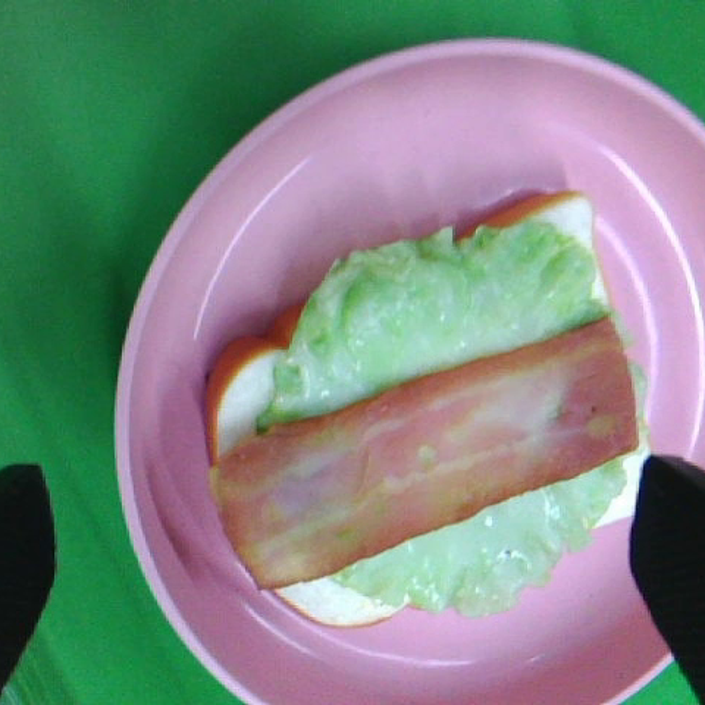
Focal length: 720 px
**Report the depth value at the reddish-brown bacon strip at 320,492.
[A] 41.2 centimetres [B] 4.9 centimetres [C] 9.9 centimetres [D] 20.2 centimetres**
D

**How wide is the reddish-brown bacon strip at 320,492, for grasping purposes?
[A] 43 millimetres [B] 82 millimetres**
A

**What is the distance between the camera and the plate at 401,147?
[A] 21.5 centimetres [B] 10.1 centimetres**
A

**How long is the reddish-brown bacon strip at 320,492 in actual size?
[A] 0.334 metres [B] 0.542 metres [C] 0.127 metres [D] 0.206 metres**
C

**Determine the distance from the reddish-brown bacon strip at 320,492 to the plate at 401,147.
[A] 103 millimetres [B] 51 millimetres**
A

